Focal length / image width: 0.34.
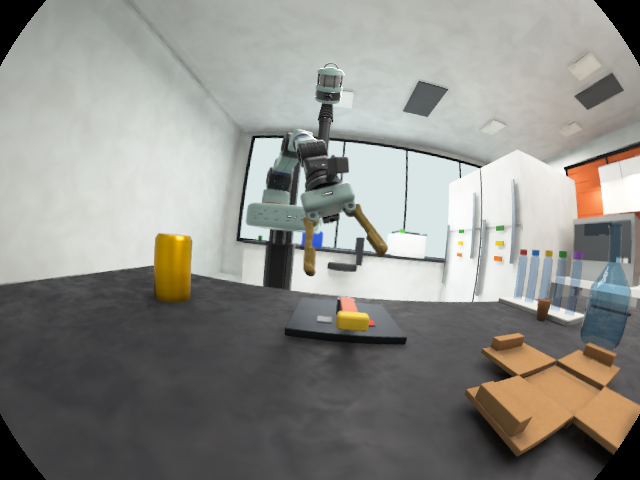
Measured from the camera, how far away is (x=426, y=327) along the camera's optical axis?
314 mm

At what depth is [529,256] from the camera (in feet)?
4.50

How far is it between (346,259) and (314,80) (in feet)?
8.41

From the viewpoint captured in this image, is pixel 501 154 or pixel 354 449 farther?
pixel 501 154

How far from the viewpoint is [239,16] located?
1.30 metres

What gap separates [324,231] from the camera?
409.0cm

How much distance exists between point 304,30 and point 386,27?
2.830 feet

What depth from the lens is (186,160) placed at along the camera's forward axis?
2683 millimetres

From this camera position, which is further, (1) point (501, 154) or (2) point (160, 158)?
(1) point (501, 154)

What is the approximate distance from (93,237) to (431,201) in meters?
5.22

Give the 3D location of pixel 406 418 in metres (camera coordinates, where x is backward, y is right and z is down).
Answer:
(-0.116, 0.064, 0.133)

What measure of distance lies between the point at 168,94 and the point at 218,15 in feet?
3.96

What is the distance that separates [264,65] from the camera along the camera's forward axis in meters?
2.18

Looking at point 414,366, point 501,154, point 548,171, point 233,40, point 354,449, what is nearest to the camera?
point 354,449

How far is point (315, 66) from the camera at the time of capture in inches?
86.77

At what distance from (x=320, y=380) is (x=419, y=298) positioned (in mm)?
3144

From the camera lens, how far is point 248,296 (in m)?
0.41

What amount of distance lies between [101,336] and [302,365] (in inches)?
8.84

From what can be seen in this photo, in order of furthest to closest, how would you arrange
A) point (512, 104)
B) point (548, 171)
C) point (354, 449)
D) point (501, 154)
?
point (501, 154) → point (512, 104) → point (548, 171) → point (354, 449)

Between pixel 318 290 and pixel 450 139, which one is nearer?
pixel 318 290

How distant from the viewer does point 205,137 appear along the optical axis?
302.9 cm

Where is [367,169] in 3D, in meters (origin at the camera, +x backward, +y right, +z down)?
(-4.056, 0.925, -1.372)

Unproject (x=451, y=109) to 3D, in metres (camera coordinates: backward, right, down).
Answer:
(-2.541, 2.029, -2.013)
